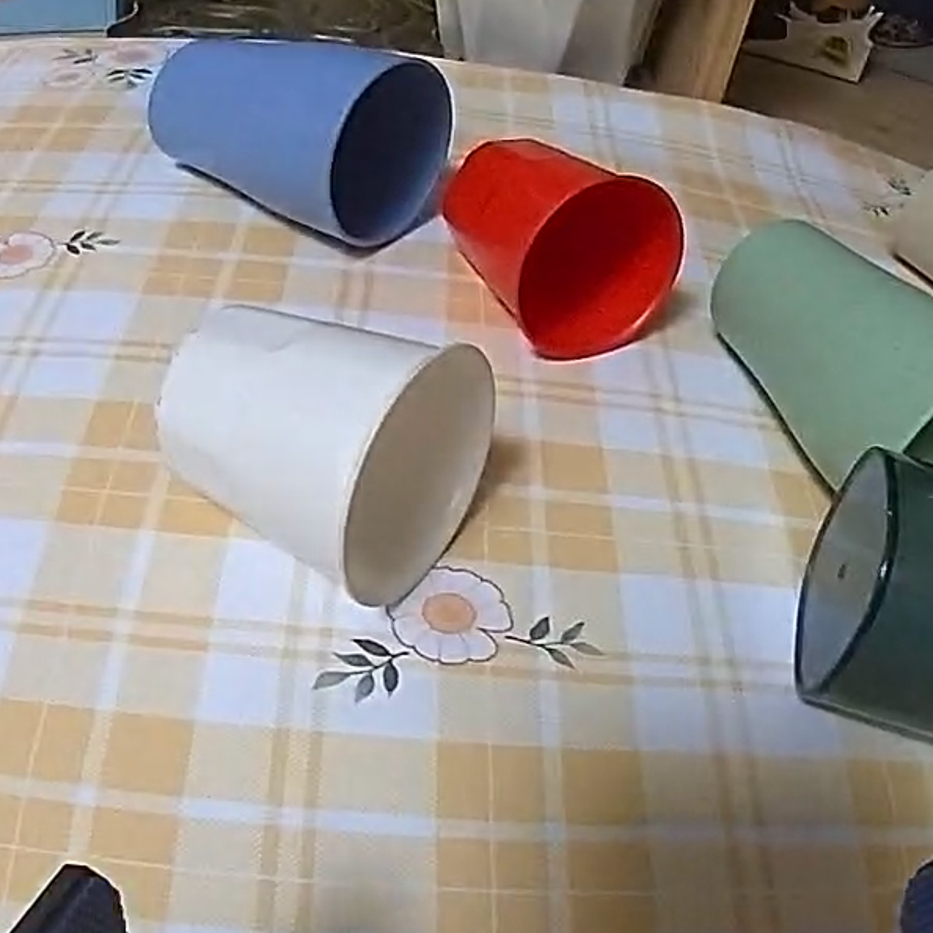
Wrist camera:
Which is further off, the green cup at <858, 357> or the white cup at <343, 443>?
That's the green cup.
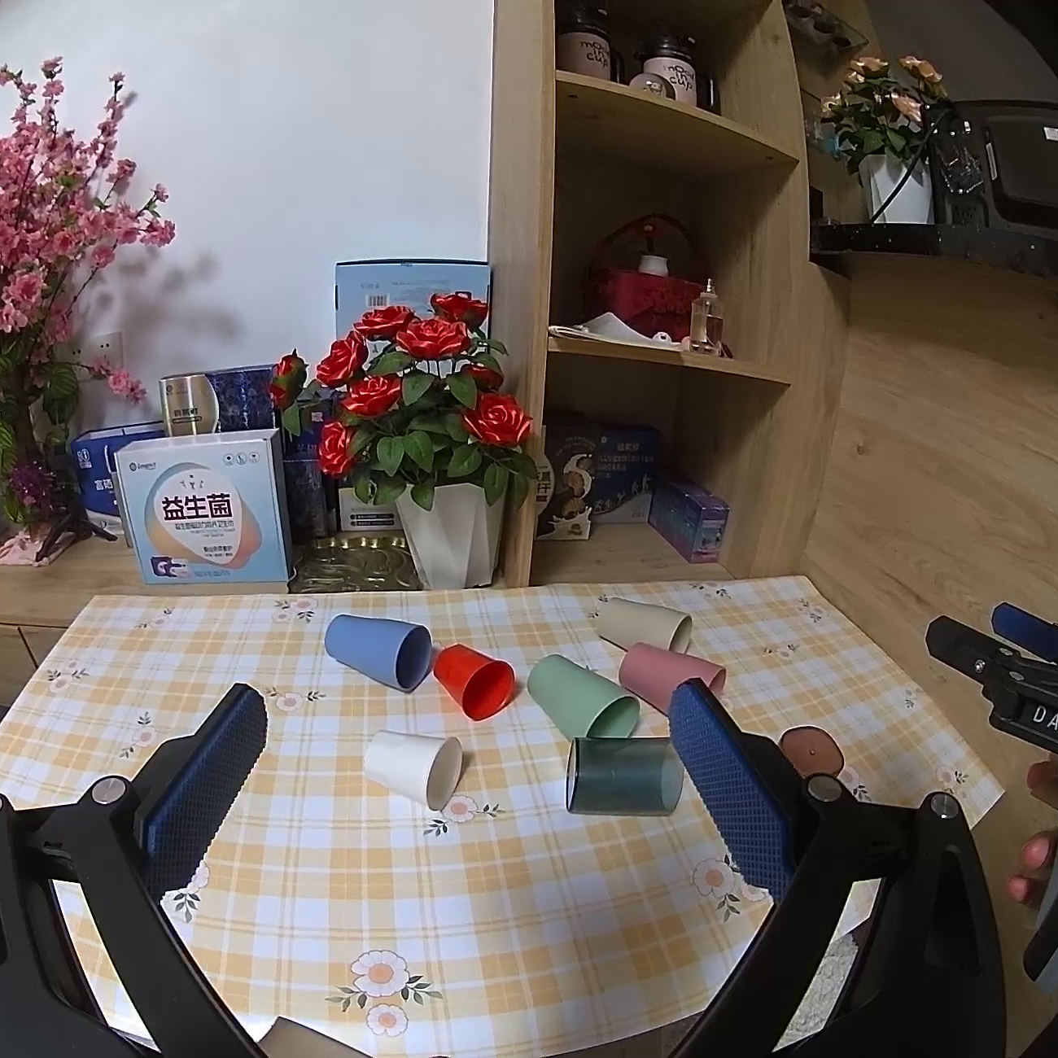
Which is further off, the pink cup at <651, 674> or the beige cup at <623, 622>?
That's the beige cup.
